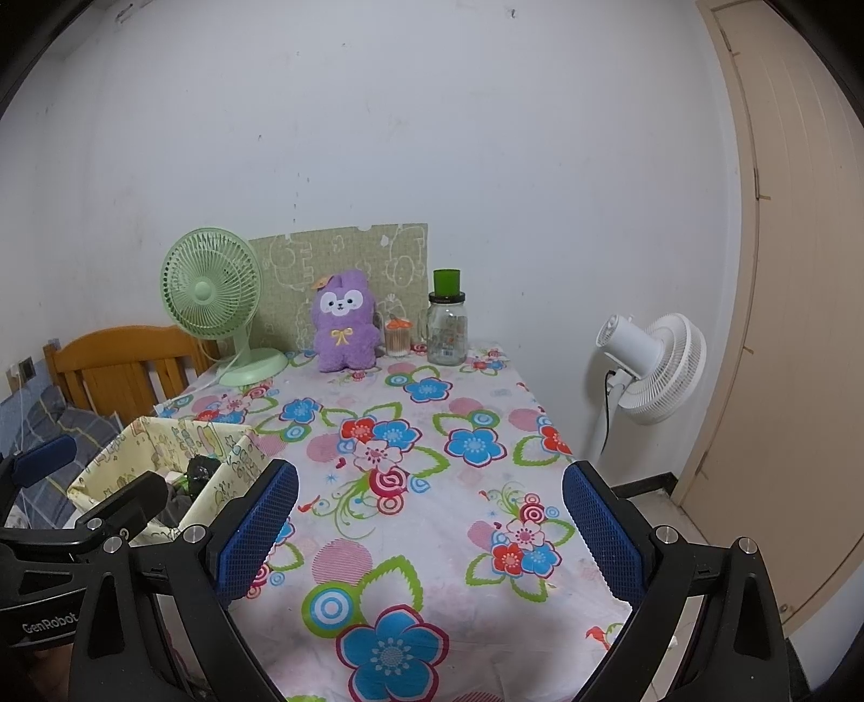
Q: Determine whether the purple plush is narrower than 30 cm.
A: Yes
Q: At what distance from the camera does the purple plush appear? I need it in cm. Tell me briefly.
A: It's roughly 65.0 cm from the lens.
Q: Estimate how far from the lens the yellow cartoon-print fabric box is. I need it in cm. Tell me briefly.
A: Somewhere near 31.3 cm.
